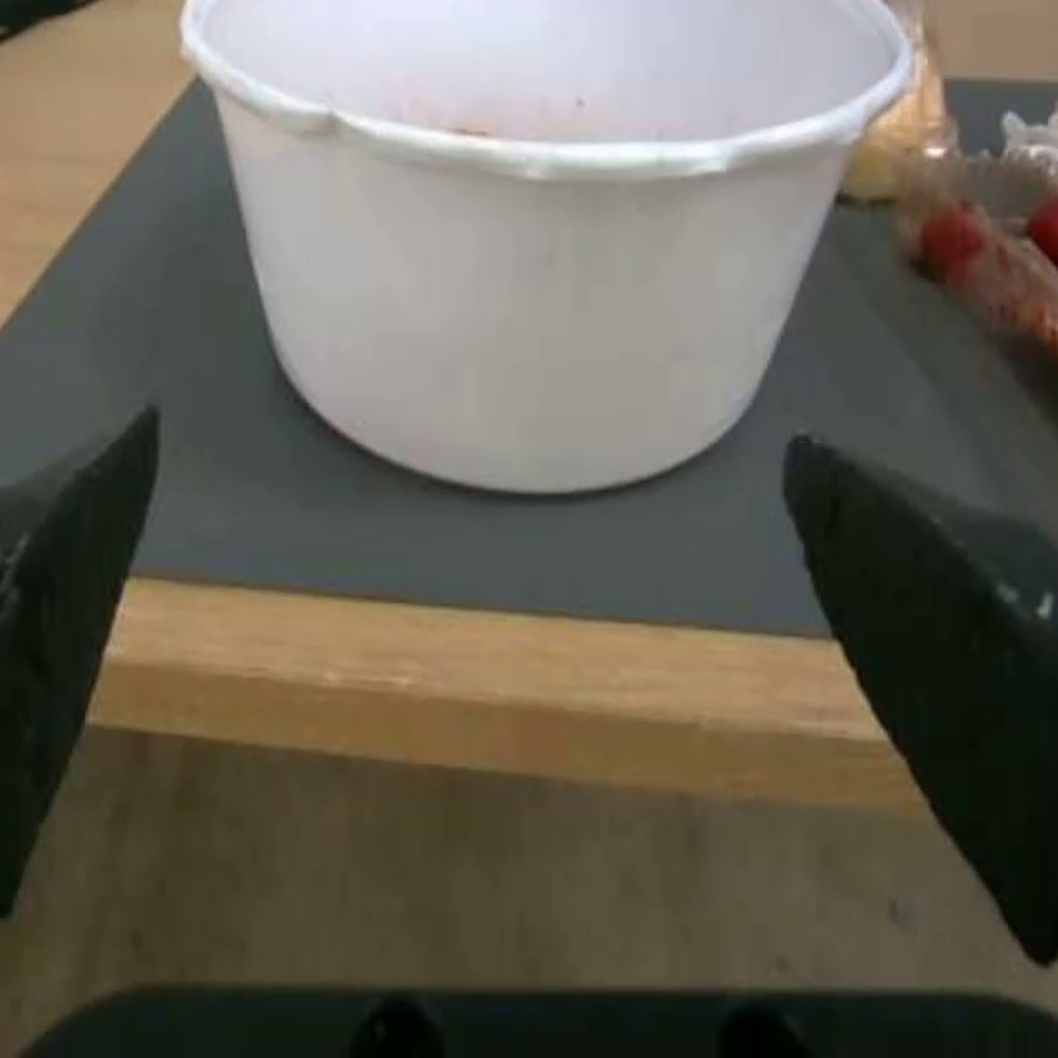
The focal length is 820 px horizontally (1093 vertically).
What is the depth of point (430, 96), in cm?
36.8
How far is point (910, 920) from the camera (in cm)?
97.4
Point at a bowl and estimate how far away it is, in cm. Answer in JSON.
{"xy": [540, 241], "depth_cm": 19.5}
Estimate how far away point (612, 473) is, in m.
0.246
